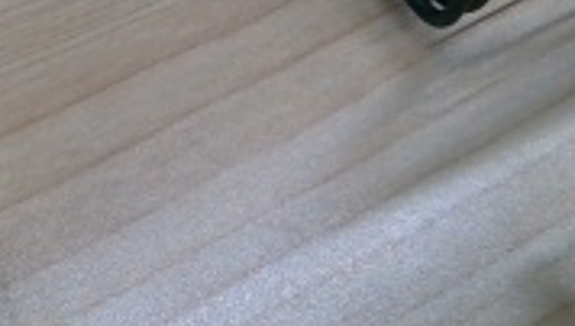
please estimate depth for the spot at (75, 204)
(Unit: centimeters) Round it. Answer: 10
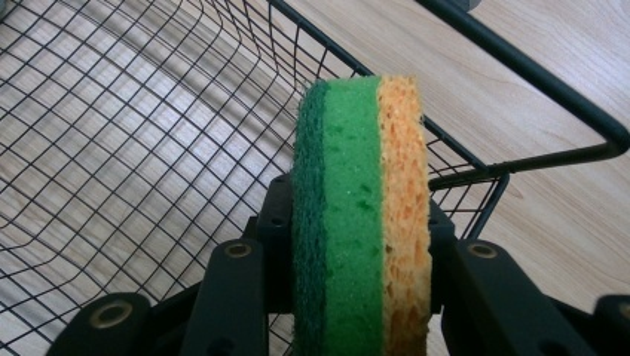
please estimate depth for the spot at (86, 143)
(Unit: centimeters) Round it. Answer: 16
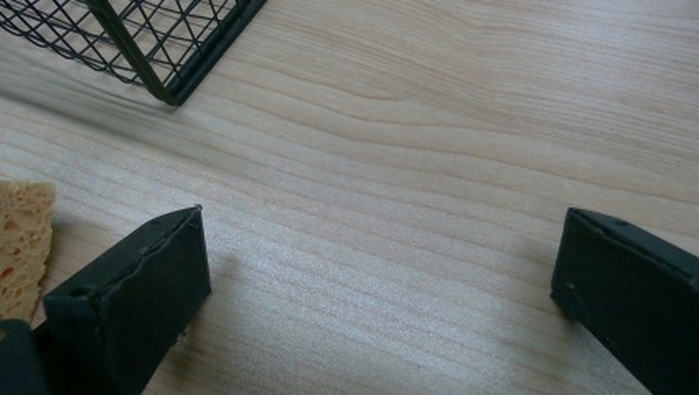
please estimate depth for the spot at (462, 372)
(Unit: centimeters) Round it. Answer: 9
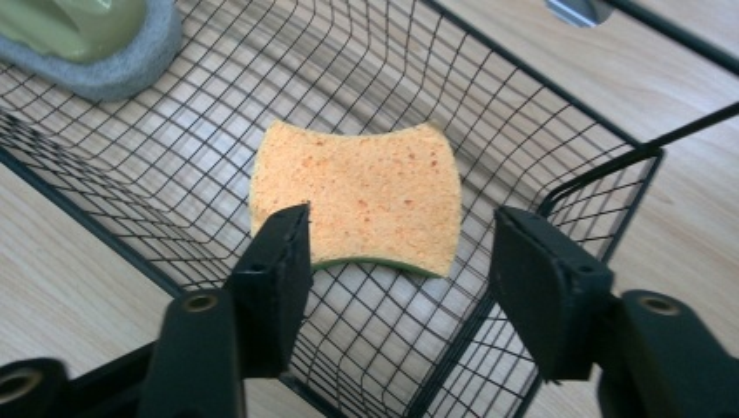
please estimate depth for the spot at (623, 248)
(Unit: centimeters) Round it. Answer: 21
